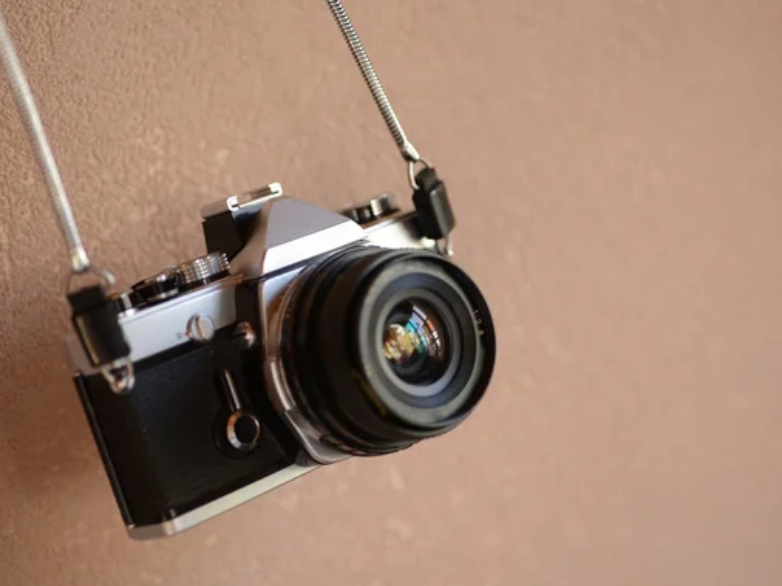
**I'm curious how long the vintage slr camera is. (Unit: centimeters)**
Roughly 12.6 centimeters.

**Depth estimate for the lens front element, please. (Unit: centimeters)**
Roughly 55.8 centimeters.

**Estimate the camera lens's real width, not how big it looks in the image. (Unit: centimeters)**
Roughly 6.3 centimeters.

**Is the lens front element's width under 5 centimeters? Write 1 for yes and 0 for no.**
1

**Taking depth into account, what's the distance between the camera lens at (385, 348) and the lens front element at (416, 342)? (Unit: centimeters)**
Roughly 1.3 centimeters.

